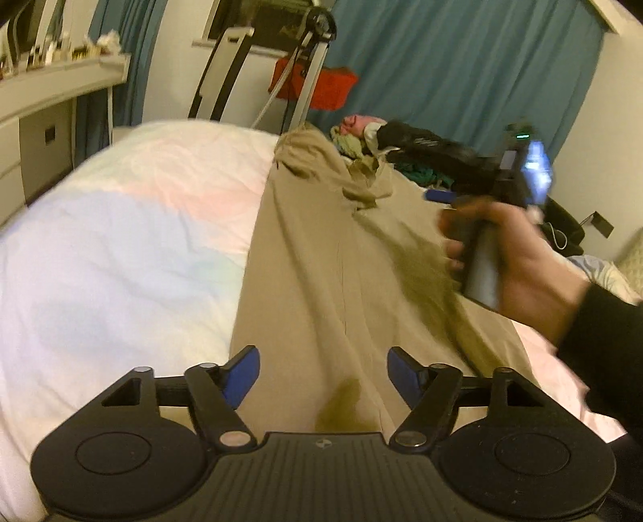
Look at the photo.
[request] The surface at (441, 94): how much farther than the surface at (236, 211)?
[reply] 99.8 cm
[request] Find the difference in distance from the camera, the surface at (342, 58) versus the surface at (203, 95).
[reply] 15.7 cm
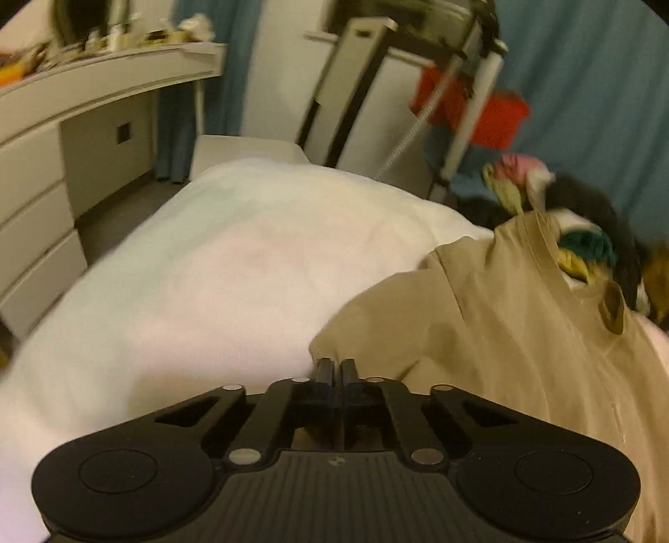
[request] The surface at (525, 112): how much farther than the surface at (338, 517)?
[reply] 64.3 cm
